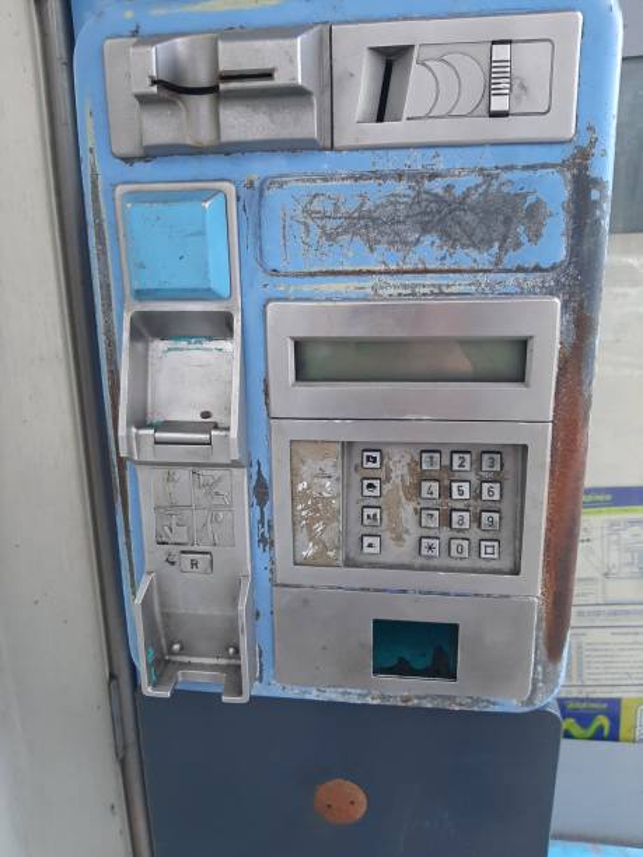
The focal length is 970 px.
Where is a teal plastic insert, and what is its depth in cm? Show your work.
Location: (177, 244)
Opposite edges: (147, 189), (205, 298)
Apparent size = √((205 − 147)² + (298 − 189)²) = 123 px
True size ≈ 8.8 cm
Depth = focal length × true size ÷ apparent size = 970 × 8.8 ÷ 123 = 69.4 cm
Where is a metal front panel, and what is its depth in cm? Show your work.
Location: (415, 328)
Opposite edges: (269, 359), (555, 356)
Apparent size = √((555 − 269)² + (359 − 356)²) = 286 px
True size ≈ 20.7 cm
Depth = focal length × true size ÷ apparent size = 970 × 20.7 ÷ 286 = 70.2 cm
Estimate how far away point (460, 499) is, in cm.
73.1
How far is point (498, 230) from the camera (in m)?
0.682
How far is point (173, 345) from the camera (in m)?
0.741
